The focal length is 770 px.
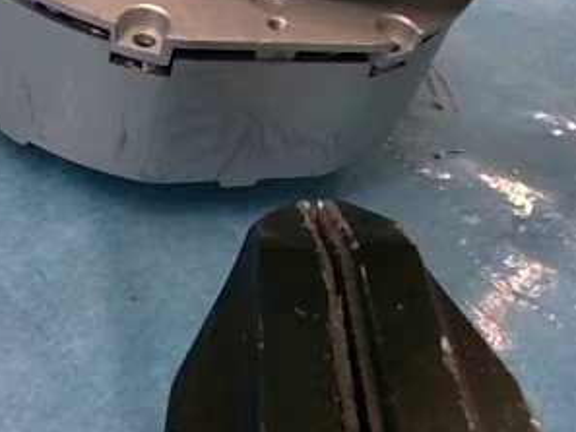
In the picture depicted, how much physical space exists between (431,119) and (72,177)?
7.8 cm

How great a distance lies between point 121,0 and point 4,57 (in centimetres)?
2.0

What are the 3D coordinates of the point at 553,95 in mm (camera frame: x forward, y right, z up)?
(184, 63, 29)

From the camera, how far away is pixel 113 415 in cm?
9.3

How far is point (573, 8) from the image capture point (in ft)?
0.72

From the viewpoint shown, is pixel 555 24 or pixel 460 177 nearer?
pixel 460 177

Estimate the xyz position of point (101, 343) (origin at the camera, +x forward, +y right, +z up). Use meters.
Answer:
(0.099, -0.024, -0.017)

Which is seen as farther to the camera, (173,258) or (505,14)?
(505,14)

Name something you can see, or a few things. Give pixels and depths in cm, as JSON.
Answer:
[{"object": "motor housing", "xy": [150, 93], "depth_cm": 10.0}]

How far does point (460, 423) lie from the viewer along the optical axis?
0.06 meters

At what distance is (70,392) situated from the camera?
93 mm

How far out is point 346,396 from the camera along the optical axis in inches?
2.53

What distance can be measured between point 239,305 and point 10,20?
5.0cm

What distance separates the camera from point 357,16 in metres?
0.10

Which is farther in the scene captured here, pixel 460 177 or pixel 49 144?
pixel 460 177

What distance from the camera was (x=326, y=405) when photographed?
0.207 ft

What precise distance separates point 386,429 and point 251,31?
0.180 feet

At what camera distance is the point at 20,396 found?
0.298 feet
